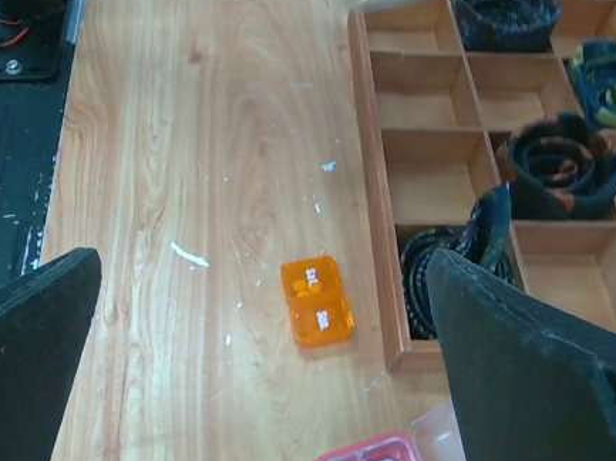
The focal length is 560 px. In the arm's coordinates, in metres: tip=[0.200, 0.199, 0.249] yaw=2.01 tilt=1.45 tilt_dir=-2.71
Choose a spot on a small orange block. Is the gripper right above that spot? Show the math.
Small orange block: at (313, 288)
Spot straight below the gripper: (250, 429)
Gap right in the picture ≈ 0.040 m
Gap up in the picture ≈ 0.087 m
Picture right, in the arm's axes = (cos(yaw), sin(yaw)) = (cos(2.01), sin(2.01)) = (-0.425, 0.905)
Picture up, in the arm's axes = (-sin(yaw), cos(yaw)) = (-0.905, -0.425)
Move = gap right × picture right + gap up × picture up = 0.040 × (-0.425, 0.905) + 0.087 × (-0.905, -0.425) = (-0.096, -0.001) m
New position = tip + move = (0.200, 0.199) + (-0.096, -0.001) = (0.104, 0.198) m
Length of the move = √((-0.096)² + (-0.001)²) = 0.096 m
Lined up (within 0.02 m)? 0.096 ≥ 0.02, so no
